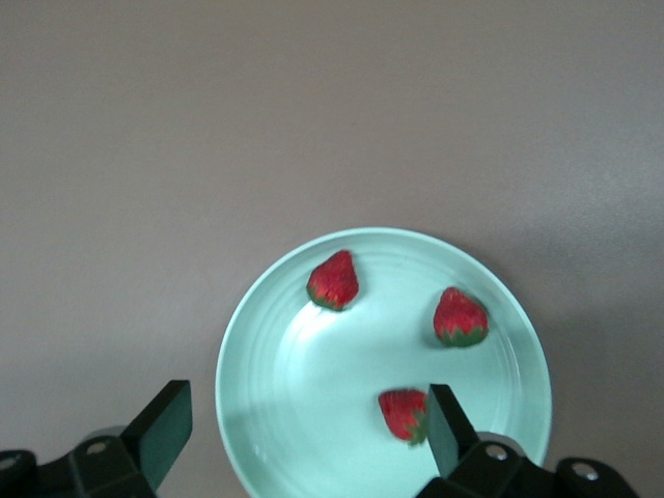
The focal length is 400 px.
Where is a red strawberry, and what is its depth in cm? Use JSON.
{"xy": [333, 287], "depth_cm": 24.3}
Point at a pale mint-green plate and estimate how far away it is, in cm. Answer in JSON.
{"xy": [303, 368], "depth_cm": 26.8}
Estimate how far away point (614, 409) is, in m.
0.244
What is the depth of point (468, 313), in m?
0.231
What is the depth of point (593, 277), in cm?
25.0
